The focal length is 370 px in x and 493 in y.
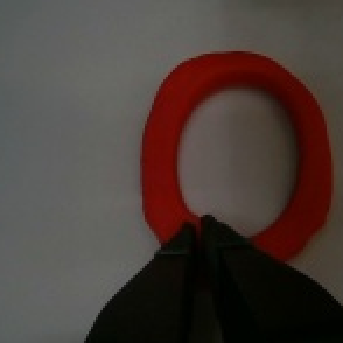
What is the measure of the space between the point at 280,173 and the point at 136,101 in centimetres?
6.8

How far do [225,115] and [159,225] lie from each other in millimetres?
48

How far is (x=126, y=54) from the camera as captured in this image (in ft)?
0.569

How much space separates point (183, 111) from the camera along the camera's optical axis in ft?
0.500

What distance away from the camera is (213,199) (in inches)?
5.90

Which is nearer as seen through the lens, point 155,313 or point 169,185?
point 155,313

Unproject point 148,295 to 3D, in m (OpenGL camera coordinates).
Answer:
(-0.006, -0.024, -0.093)

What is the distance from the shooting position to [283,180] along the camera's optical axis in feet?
0.492

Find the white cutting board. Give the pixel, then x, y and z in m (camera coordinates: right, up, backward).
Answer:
(34, 167), at (-0.060, 0.001, -0.162)

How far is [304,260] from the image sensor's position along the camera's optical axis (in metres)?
0.142

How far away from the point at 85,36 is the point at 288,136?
101 millimetres

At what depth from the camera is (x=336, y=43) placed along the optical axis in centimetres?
16.7

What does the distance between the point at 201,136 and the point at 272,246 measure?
4.6cm

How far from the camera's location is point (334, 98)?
0.160m

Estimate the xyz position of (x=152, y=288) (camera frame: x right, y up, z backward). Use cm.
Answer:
(-0.5, -2.3, -9.6)

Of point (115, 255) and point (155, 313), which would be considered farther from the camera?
point (115, 255)

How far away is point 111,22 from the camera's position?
0.179 metres
